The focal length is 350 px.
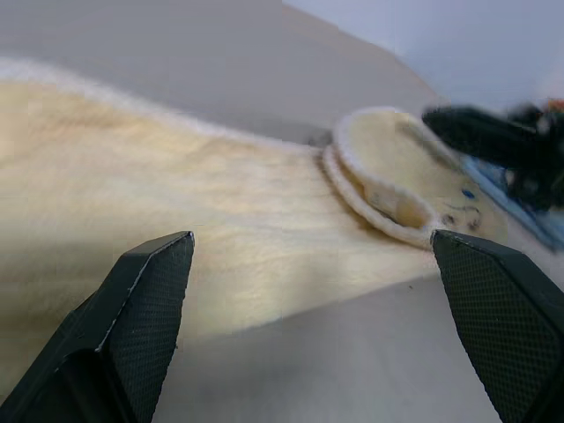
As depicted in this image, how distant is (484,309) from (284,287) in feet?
0.302

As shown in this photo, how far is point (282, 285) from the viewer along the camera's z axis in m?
0.157

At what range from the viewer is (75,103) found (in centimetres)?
14.4

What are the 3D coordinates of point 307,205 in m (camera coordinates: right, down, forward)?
(0.014, -0.004, 0.202)

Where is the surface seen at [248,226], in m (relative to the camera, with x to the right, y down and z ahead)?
(-0.016, 0.006, 0.166)

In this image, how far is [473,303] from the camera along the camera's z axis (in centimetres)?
8.2

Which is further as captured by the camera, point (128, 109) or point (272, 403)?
point (128, 109)

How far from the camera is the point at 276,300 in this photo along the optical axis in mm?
151

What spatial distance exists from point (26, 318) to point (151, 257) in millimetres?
54

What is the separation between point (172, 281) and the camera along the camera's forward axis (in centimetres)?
8.6

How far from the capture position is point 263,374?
0.418 ft

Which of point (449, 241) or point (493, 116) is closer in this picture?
point (449, 241)

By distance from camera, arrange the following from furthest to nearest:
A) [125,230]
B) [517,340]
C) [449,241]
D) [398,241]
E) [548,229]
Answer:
[548,229]
[398,241]
[125,230]
[449,241]
[517,340]

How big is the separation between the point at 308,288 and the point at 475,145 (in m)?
0.161

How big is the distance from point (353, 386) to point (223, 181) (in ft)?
0.373

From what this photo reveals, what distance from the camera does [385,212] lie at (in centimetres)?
21.4

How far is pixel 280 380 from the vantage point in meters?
0.129

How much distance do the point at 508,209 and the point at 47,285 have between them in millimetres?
454

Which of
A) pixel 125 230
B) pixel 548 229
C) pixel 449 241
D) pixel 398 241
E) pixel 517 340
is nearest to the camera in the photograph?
pixel 517 340

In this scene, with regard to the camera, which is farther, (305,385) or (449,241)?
(305,385)

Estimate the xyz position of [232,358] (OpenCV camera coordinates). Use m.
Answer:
(-0.018, 0.053, 0.125)

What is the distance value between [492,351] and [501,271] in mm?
18

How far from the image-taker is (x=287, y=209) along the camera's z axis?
0.191m
